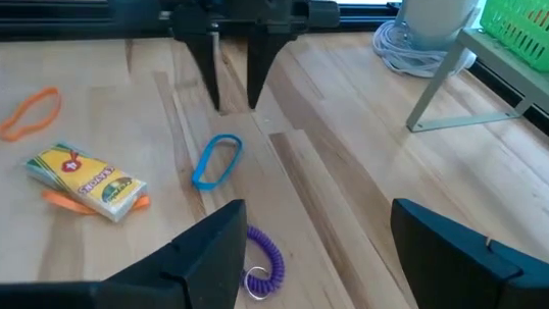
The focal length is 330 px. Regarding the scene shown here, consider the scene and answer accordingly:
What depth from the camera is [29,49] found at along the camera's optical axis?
41.4 cm

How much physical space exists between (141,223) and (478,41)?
14.04 inches

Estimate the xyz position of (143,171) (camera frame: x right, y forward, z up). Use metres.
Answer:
(-0.122, 0.315, -0.016)

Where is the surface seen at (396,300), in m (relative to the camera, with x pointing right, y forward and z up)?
(0.099, 0.262, -0.119)

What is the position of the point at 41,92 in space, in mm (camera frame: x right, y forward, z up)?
(-247, 362, 66)

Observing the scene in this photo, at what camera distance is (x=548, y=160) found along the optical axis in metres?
0.419

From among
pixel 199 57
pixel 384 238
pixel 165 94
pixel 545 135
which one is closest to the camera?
pixel 199 57

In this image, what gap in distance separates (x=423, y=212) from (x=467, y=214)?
298mm

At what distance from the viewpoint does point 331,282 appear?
0.265 m

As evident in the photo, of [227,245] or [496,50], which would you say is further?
[496,50]

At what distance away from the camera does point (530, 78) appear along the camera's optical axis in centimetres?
27.3

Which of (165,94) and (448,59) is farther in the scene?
(165,94)

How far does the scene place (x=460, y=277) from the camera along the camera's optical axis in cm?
6.8

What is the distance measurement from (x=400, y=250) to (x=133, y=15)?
22.7 cm

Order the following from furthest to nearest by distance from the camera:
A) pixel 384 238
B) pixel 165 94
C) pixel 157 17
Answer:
pixel 165 94 → pixel 384 238 → pixel 157 17

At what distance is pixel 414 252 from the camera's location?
0.087m

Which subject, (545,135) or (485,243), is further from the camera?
(545,135)

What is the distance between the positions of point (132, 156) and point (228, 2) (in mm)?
175

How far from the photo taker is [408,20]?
1.575 feet

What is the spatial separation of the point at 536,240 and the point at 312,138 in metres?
0.258

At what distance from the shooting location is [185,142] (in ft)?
1.144

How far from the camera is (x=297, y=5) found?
0.894 ft

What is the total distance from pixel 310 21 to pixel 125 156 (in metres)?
0.214
